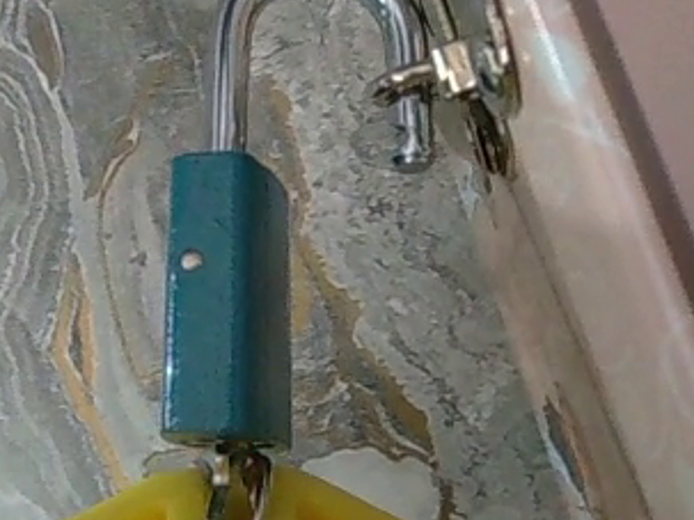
Give the depth of the padlock at [230, 294] relative to the camera. I need it in millimetres. Answer: Approx. 86 mm
Which is closer: the surface at [111, 264], the surface at [241, 351]? Answer: The surface at [241, 351]
nearer the camera? the surface at [147, 431] or the key at [230, 500] Answer: The key at [230, 500]
How far do you reckon the surface at [507, 363] is from the surface at [117, 285] in millimetres? Answer: Approx. 60 mm
For this image, determine the depth of the surface at [159, 42]. I need it in millimetres. Answer: Approx. 145 mm
From the camera, how far is the surface at [507, 363] in millimetres? Answer: Approx. 134 mm
distance camera the surface at [117, 285]
I need it in millimetres. Answer: Approx. 139 mm
